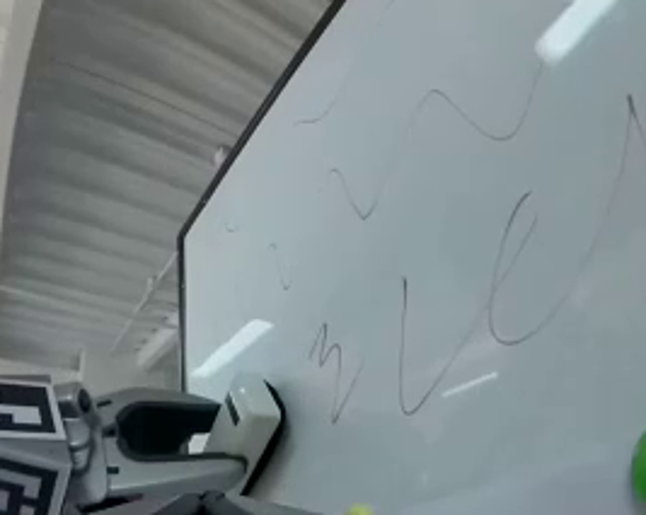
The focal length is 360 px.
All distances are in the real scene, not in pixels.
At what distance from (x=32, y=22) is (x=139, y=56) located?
498 mm

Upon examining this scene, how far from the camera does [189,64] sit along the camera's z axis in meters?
1.497

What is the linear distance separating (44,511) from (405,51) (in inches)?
15.59

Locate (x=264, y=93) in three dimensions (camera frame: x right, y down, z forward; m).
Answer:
(-0.249, -0.809, 1.734)

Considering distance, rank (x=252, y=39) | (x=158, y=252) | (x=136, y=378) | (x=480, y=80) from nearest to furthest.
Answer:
1. (x=480, y=80)
2. (x=252, y=39)
3. (x=158, y=252)
4. (x=136, y=378)

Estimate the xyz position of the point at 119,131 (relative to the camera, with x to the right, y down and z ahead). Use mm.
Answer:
(-977, -670, 1613)

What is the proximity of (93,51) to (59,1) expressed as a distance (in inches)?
10.31

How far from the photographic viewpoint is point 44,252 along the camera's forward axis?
79.29 inches

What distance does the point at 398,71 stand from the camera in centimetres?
27.9

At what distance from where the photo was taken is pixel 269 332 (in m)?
0.313

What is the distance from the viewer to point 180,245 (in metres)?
0.566

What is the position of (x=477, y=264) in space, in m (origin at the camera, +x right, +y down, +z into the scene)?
(0.080, 0.003, 0.194)

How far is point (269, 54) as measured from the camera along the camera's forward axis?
1591 millimetres

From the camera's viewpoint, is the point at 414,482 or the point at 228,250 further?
the point at 228,250

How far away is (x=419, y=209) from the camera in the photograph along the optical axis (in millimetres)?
233

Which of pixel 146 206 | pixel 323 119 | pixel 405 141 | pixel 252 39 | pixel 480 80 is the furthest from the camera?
pixel 146 206

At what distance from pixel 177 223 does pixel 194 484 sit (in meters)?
2.204

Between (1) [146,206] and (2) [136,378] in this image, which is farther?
(2) [136,378]

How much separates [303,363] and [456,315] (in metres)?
0.122

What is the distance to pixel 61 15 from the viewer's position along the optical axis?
1.115m

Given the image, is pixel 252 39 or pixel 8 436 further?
pixel 252 39

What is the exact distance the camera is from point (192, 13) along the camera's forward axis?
4.377 ft

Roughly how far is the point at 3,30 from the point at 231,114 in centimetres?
112.5
